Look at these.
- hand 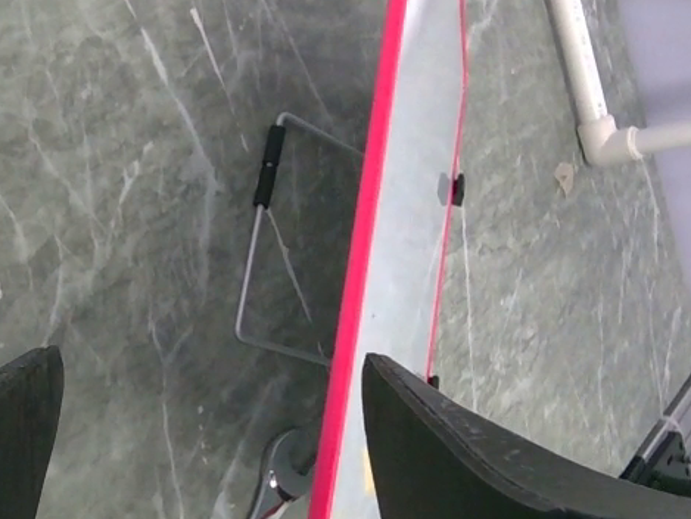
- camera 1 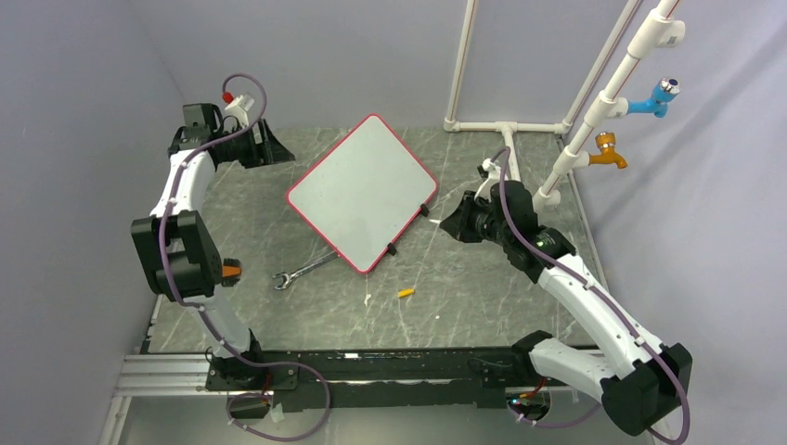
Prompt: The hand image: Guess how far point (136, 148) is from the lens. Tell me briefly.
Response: 34.6cm or so.

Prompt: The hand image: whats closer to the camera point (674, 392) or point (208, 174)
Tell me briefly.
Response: Going with point (208, 174).

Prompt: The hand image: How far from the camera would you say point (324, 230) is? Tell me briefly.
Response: 44.3cm, roughly.

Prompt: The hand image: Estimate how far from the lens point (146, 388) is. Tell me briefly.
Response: Depth: 33.6cm.

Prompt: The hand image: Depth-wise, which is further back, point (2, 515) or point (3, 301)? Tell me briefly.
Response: Point (3, 301) is more distant.

